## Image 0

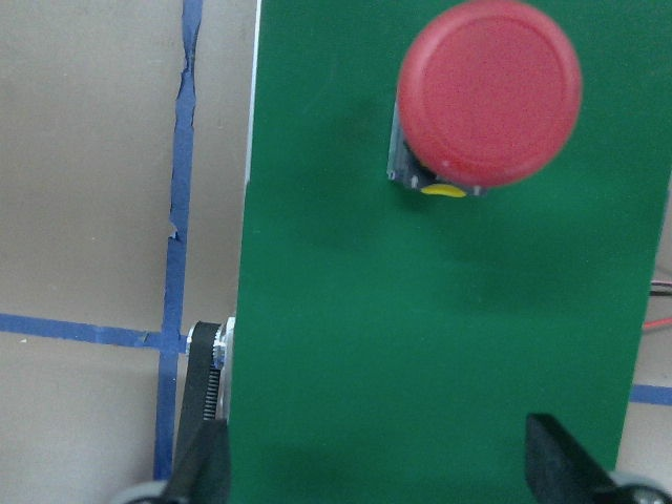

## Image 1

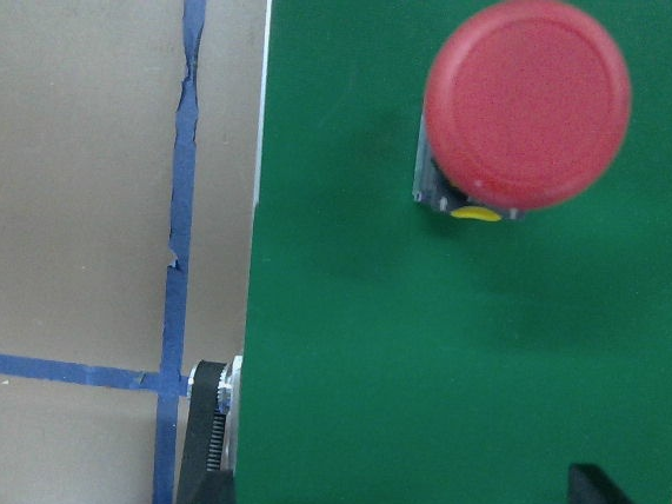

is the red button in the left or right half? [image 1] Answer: right
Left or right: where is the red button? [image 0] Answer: right
